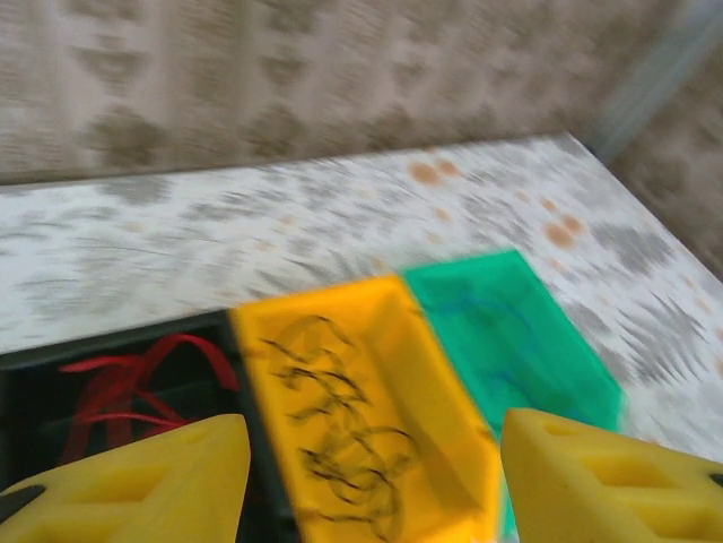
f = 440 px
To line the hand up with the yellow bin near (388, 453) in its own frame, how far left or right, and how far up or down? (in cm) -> right: 1.4 cm, then down: 18.1 cm
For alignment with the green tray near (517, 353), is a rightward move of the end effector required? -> yes
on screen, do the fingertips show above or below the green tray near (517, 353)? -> below
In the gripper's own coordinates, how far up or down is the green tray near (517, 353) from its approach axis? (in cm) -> down: 14.8 cm
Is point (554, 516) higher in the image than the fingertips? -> no
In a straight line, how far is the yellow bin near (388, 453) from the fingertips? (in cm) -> 23.9 cm
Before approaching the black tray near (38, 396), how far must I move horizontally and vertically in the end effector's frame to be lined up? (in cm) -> left: 17.0 cm, then down: 8.3 cm
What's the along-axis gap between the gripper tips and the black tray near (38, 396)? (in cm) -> 10.4 cm
